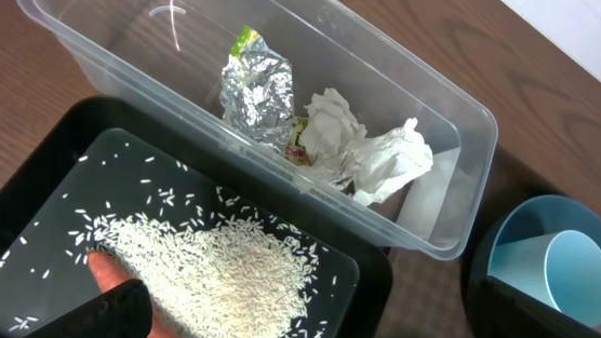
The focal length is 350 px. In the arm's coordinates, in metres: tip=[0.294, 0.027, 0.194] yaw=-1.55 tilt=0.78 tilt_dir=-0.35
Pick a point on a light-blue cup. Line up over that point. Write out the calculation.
Light-blue cup: pixel (564, 275)
Going straight down, the gripper lands at: (220, 275)
Error right in the image ≈ 0.297 m
Error up in the image ≈ 0.001 m
Image right, in the arm's axes = (cos(yaw), sin(yaw)) = (cos(-1.55), sin(-1.55)) = (0.021, -1.000)
Image up, in the arm's axes = (-sin(yaw), cos(yaw)) = (1.000, 0.021)
Move = error right × image right + error up × image up = 0.297 × (0.021, -1.000) + 0.001 × (1.000, 0.021) = (0.007, -0.297) m
Goal = tip + move = (0.294, 0.027) + (0.007, -0.297) = (0.301, -0.270) m
Distance to move = √(0.007² + (-0.297)²) = 0.297 m
Already lined up (within 0.02 m)? 0.297 ≥ 0.02, so no
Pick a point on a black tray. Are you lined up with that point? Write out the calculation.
Black tray: pixel (24, 210)
Going straight down, the gripper lands at: (220, 275)
Error right in the image ≈ -0.136 m
Error up in the image ≈ 0.043 m
Image right, in the arm's axes = (cos(yaw), sin(yaw)) = (cos(-1.55), sin(-1.55)) = (0.021, -1.000)
Image up, in the arm's axes = (-sin(yaw), cos(yaw)) = (1.000, 0.021)
Move = error right × image right + error up × image up = -0.136 × (0.021, -1.000) + 0.043 × (1.000, 0.021) = (0.040, 0.137) m
Goal = tip + move = (0.294, 0.027) + (0.040, 0.137) = (0.334, 0.164) m
Distance to move = √(0.040² + 0.137²) = 0.143 m
Lined up (within 0.02 m)? 0.143 ≥ 0.02, so no
